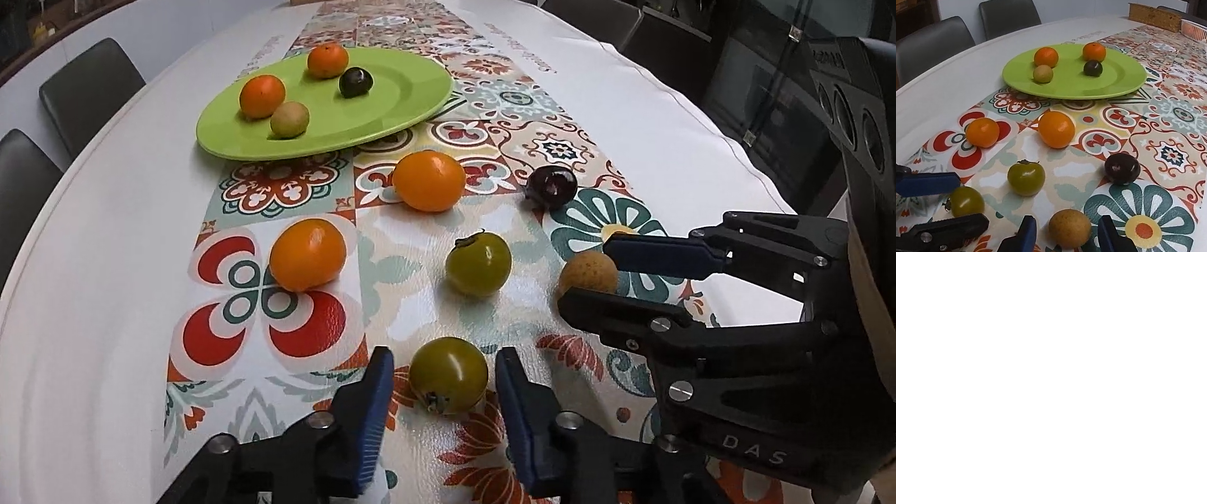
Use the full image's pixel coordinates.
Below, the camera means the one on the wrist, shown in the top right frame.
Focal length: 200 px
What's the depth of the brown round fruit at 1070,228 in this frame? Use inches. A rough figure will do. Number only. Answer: 4
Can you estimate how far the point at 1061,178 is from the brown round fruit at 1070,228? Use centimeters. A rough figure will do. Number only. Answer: 6
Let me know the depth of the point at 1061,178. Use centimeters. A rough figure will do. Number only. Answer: 16
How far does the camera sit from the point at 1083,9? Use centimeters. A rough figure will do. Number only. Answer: 165
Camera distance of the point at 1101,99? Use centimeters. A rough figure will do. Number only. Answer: 25
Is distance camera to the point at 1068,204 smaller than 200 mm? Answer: Yes
